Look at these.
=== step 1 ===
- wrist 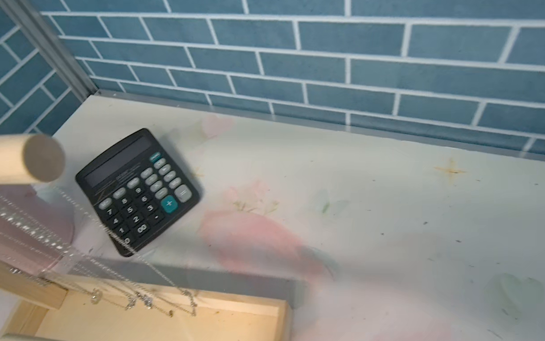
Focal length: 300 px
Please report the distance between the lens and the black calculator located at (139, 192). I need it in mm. 403
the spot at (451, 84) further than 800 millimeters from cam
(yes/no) No
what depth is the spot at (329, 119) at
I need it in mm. 467
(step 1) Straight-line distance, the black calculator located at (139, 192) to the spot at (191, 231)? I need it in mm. 93
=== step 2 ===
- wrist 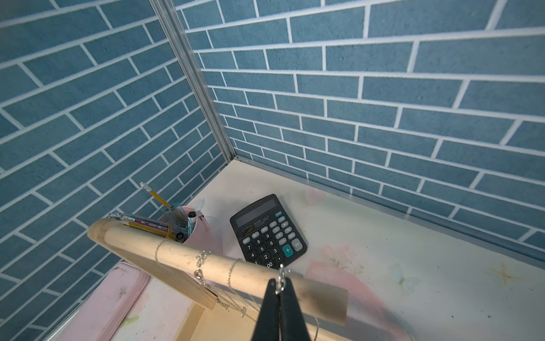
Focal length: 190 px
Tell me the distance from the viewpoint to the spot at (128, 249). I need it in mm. 174
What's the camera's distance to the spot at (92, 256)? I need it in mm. 457
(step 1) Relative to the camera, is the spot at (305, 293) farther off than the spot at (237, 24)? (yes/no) No
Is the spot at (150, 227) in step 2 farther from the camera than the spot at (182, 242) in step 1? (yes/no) No
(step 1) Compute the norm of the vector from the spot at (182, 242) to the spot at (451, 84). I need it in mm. 364
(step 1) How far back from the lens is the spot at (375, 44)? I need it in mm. 355
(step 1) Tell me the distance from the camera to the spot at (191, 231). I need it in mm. 378
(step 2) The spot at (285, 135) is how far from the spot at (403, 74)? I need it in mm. 269
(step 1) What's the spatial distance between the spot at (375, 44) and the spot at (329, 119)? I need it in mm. 131
